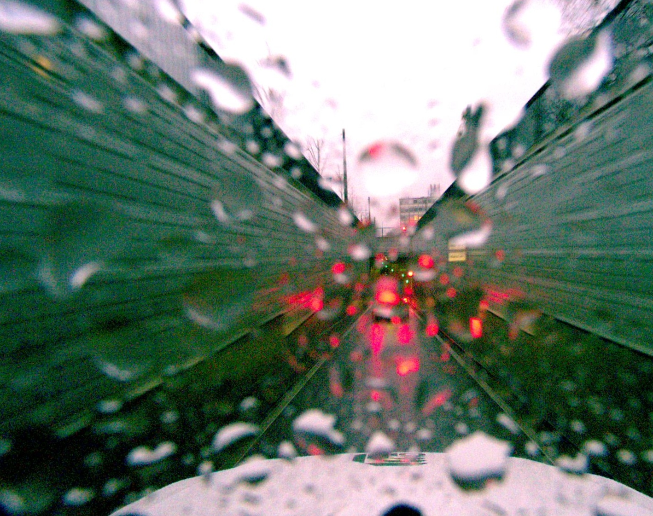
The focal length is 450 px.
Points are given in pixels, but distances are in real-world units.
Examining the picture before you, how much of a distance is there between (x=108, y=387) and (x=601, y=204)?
5.60 metres

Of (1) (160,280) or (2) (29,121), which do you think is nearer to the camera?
(2) (29,121)

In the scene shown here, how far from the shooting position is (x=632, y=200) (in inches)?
178

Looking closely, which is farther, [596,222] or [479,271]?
[479,271]

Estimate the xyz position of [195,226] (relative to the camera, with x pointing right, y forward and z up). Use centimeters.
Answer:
(-142, 525, 33)

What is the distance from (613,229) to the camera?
196 inches

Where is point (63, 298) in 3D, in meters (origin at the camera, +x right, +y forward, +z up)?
(-1.69, 3.16, -0.27)

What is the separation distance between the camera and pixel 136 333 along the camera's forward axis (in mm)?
3915

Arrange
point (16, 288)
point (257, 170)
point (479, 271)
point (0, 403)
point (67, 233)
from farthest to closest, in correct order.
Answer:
point (479, 271)
point (257, 170)
point (67, 233)
point (16, 288)
point (0, 403)

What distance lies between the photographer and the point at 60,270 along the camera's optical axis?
10.2 ft

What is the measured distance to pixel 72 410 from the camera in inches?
125

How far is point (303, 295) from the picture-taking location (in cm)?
1138

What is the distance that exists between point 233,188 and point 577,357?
5443 millimetres

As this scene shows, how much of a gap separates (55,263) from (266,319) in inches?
196

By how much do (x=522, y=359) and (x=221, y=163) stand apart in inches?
243

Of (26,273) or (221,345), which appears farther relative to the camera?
(221,345)

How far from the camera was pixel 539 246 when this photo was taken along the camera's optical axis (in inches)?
295

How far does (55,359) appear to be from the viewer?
10.1 ft

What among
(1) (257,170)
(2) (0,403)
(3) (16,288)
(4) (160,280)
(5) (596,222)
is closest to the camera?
(2) (0,403)

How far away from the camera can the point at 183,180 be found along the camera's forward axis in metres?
4.99

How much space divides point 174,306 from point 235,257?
1.89 metres

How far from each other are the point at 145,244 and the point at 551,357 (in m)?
6.29

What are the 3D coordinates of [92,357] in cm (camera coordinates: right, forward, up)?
(-165, 342, -72)
